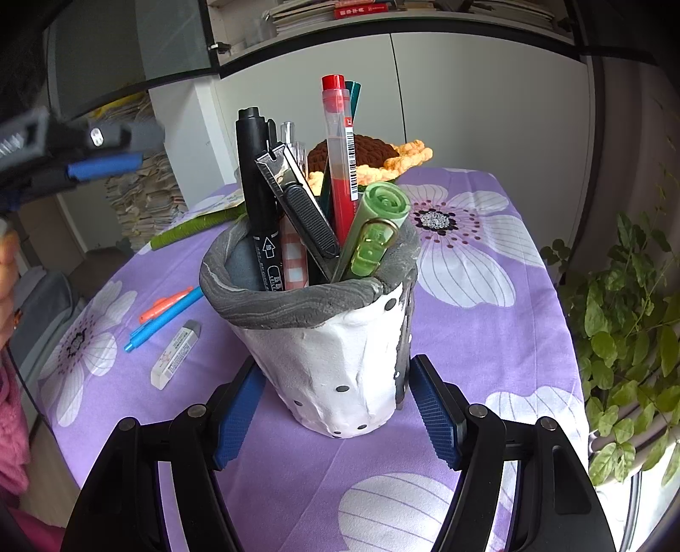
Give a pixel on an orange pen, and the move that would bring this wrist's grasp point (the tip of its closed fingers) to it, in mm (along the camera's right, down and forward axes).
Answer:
(164, 305), offset (-171, -22, 87)

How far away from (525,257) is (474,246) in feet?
0.172

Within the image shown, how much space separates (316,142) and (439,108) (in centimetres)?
33.5

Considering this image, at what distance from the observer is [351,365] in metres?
0.075

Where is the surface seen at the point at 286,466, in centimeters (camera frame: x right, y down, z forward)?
(-2.7, 9.1, 11.2)

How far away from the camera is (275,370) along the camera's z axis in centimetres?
8.2

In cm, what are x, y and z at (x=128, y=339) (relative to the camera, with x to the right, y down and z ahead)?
(-21.4, 5.1, 20.2)

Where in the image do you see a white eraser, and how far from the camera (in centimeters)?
(175, 355), 17.2 centimeters

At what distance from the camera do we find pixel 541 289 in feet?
0.543

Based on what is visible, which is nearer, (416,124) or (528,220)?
(416,124)

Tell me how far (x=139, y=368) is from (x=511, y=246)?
361 mm

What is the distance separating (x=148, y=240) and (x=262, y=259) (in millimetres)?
1575

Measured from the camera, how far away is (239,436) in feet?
0.258

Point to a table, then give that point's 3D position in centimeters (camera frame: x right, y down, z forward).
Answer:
(502, 323), at (11.3, 2.3, 15.4)

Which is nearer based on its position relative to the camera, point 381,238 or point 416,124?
point 381,238

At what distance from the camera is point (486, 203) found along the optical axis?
28.0 cm

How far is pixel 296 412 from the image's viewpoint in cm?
11.0

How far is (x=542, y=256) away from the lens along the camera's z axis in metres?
0.423

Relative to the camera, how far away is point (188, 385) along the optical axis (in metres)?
0.157

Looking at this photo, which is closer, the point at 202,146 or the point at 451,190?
the point at 451,190
